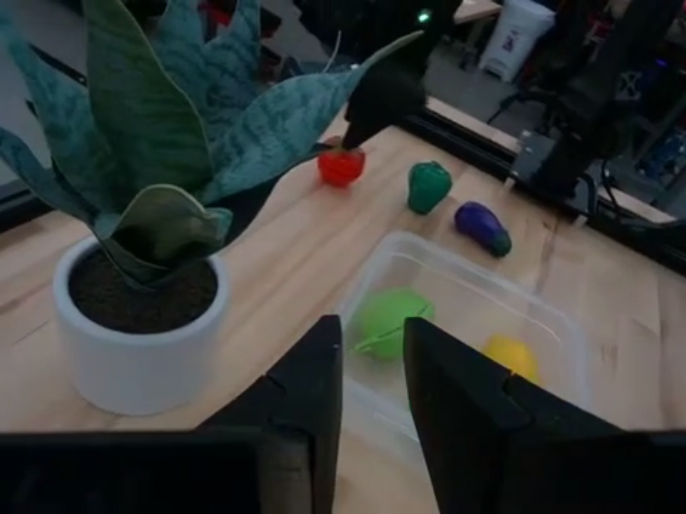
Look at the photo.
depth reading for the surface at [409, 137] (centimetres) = 72.3
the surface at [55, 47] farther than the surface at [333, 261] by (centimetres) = 214.1
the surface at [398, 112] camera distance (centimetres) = 39.4
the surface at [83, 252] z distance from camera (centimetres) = 27.0
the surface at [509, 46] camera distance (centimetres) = 421.0
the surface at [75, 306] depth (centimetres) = 24.7
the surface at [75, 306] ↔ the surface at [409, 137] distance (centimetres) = 57.7
